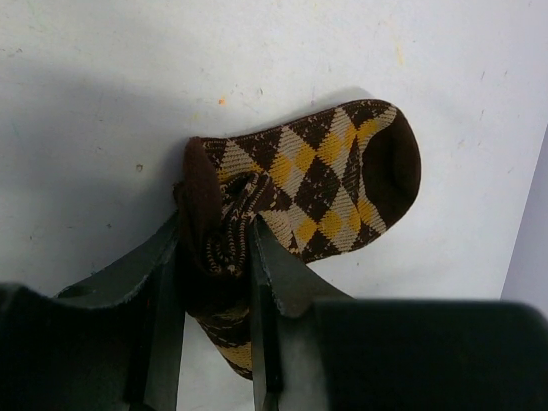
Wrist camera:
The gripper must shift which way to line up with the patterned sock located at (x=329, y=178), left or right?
right
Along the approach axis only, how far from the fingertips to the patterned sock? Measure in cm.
4.0
